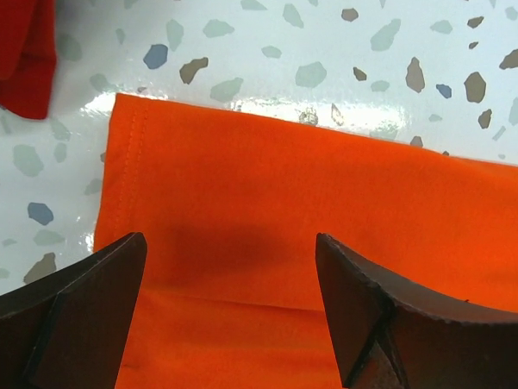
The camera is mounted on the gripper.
Input: If you covered the left half of this photo with your hand, would most of the smooth cloth at (11, 56) still be visible?
Output: No.
Input: Moving sideways, through which edge could the smooth cloth at (11, 56) leave the frame only after the longer trip: left or right?
Output: Right.
